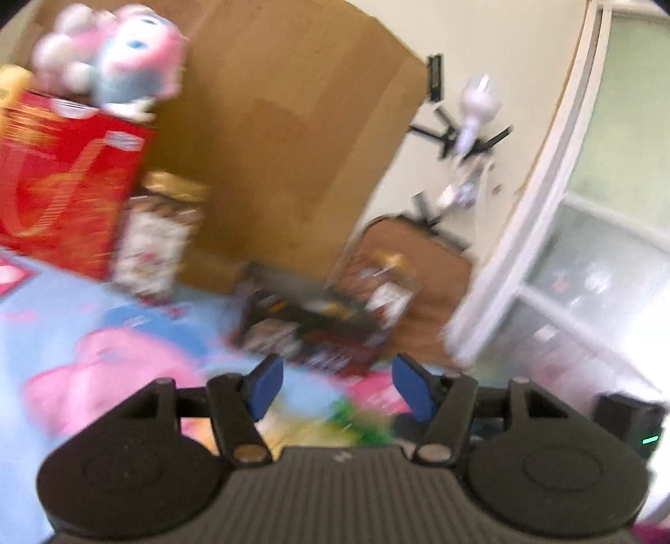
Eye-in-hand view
Prompt: Identify whichever of the black snack box at (x=310, y=331) and the spot at (x=436, y=360) lies farther from the camera.
Response: The spot at (x=436, y=360)

Prompt: depth of the nut jar at (x=159, y=243)
Response: 32.5 centimetres

Prompt: Need depth of the spot at (x=389, y=462) from the camera.
Response: 5.5 centimetres

Prompt: Between the nut jar at (x=159, y=243) and the black snack box at (x=310, y=331), how far is it?
Response: 21.6 centimetres

